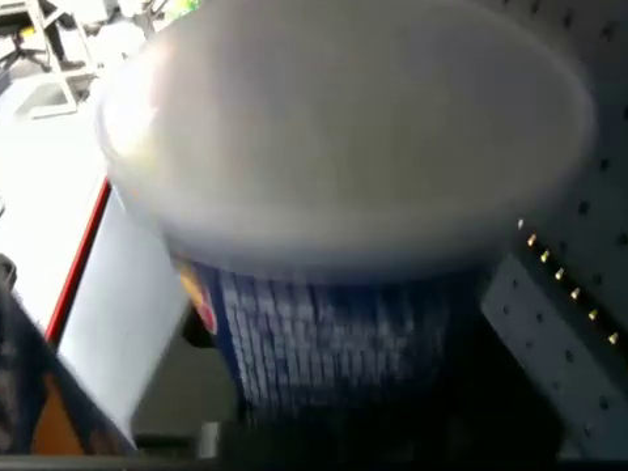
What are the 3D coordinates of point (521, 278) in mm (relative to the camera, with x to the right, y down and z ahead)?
(120, 25, 259)

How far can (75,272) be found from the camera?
0.326 meters

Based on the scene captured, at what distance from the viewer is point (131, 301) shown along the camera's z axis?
0.302m

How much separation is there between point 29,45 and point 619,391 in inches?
149.98

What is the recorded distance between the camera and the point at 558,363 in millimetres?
234

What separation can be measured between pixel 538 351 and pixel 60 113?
9.855 feet

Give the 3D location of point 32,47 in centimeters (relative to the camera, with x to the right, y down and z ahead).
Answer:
(-206.2, -137.3, 294.2)

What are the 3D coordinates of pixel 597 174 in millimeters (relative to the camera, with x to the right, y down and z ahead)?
(132, -29, 209)

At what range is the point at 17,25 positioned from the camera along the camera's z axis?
8.974 feet

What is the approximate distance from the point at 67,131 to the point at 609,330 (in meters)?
2.719

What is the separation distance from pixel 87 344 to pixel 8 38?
360.0 cm

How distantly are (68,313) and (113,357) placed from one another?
61 mm

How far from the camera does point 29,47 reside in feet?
9.643

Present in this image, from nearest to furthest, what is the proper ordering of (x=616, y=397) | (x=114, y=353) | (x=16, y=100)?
1. (x=616, y=397)
2. (x=114, y=353)
3. (x=16, y=100)

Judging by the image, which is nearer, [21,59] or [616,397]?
[616,397]

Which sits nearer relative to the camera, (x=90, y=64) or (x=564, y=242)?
(x=564, y=242)

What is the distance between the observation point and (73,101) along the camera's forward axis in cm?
265.4

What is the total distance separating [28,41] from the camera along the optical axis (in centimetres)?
291.7

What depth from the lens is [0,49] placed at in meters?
2.872

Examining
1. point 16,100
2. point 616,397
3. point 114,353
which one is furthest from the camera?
point 16,100

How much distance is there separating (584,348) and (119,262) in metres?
0.314

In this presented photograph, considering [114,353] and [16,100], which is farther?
[16,100]

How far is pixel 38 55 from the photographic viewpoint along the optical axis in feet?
9.763
